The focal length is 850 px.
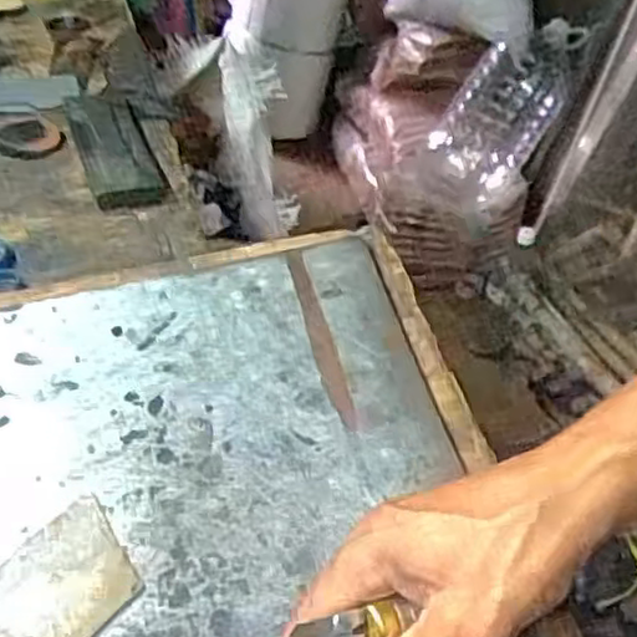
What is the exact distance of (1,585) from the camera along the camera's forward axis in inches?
15.54

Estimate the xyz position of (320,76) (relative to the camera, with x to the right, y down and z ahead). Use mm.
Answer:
(5, -622, 2192)

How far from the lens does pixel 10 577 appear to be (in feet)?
1.30

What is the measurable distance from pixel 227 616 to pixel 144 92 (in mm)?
555

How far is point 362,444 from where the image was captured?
0.45 metres

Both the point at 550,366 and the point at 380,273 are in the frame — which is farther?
the point at 550,366

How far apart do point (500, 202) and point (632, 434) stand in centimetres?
151.8

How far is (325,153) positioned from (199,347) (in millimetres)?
1761

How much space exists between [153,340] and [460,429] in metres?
0.18

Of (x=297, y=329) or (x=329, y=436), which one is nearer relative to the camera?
(x=329, y=436)

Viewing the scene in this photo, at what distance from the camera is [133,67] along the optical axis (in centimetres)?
85.3

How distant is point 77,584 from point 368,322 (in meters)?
0.21

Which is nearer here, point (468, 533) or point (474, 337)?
point (468, 533)

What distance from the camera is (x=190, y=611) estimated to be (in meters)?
0.39

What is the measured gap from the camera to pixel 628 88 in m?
1.74

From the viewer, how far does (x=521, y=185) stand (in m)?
1.78

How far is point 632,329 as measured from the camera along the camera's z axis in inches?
67.58

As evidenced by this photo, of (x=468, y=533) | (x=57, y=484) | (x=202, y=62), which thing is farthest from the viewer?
(x=202, y=62)

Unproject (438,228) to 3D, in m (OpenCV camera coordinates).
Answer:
(0.250, -0.188, 1.779)

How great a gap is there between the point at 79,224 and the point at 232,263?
0.502ft

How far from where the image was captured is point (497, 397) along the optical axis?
5.721 feet

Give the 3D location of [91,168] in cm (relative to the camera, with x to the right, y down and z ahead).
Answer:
(-17.6, -11.6, 65.9)

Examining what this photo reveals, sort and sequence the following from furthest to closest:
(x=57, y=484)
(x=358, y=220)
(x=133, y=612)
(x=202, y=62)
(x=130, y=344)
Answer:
(x=358, y=220)
(x=202, y=62)
(x=130, y=344)
(x=57, y=484)
(x=133, y=612)
